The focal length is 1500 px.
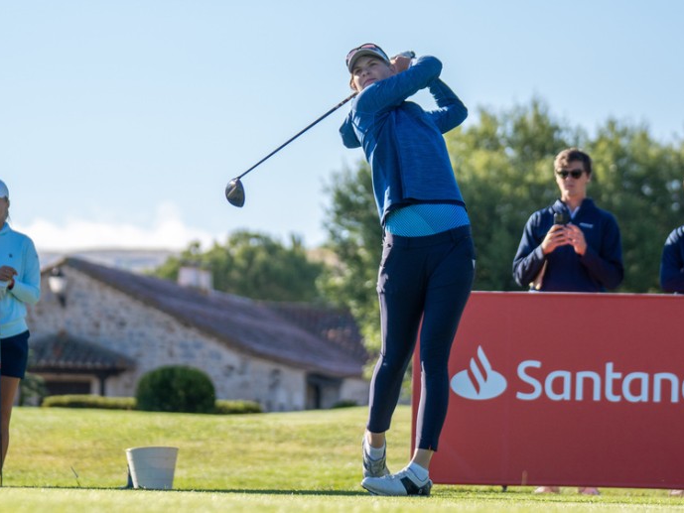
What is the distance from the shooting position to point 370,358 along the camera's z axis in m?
56.1

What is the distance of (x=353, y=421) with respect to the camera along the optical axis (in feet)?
49.2

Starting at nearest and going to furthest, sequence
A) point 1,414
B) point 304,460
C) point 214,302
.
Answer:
point 1,414 → point 304,460 → point 214,302

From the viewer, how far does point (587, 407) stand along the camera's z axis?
8.41 metres

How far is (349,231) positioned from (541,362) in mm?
37783

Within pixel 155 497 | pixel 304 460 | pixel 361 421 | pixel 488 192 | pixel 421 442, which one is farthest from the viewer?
pixel 488 192

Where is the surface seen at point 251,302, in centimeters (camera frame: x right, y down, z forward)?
(-372, 188, 6177)

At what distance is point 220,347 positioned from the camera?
43427 mm

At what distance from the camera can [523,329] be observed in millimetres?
8440

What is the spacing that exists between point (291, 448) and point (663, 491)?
14.8 feet

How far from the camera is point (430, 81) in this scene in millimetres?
6752

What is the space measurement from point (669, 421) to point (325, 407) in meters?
41.6

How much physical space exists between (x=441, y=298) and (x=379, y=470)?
2.92 feet

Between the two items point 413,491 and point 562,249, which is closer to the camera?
point 413,491

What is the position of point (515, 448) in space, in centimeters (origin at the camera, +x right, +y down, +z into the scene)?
(98, 108, 843)

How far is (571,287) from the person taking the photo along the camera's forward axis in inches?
353

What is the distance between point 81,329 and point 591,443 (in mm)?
37701

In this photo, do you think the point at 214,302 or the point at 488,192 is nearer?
the point at 488,192

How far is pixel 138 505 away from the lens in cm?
498

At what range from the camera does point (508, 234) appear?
41350 mm

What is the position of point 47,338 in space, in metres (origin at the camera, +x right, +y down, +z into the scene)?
(-8.92, 2.49, 45.36)

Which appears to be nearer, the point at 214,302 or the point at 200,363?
the point at 200,363

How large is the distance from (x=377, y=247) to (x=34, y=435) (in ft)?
107
